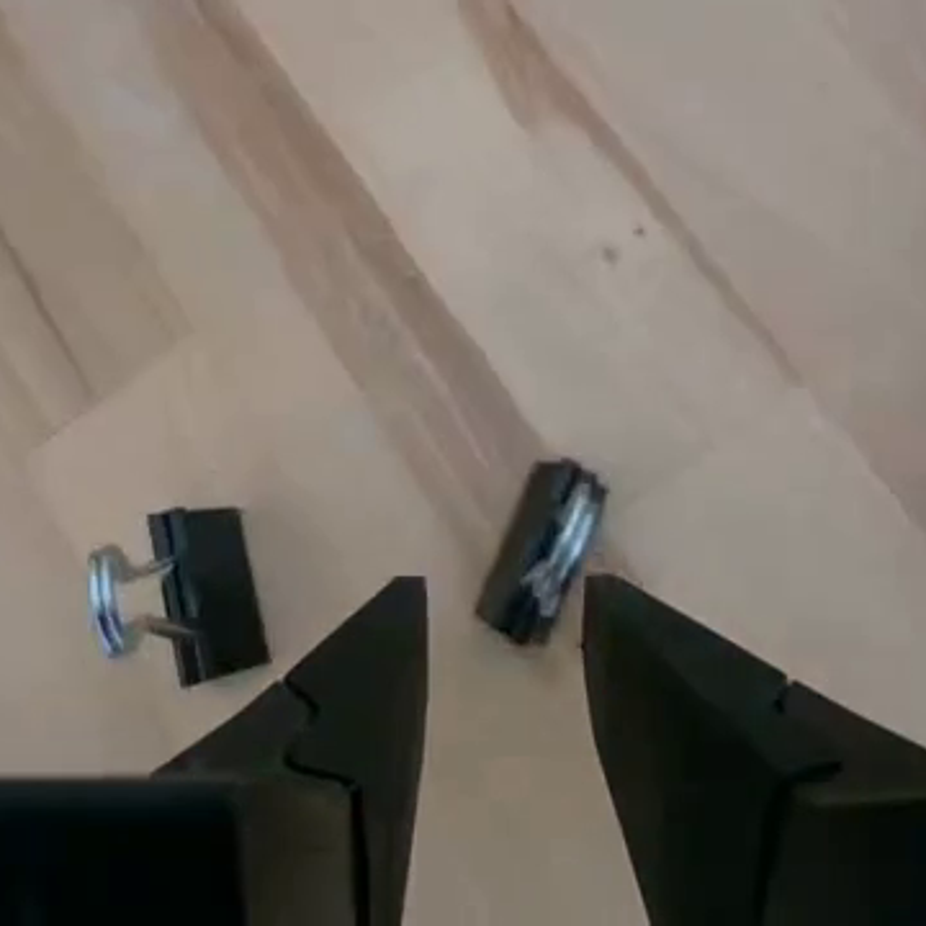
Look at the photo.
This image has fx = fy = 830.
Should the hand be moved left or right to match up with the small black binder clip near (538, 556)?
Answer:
right
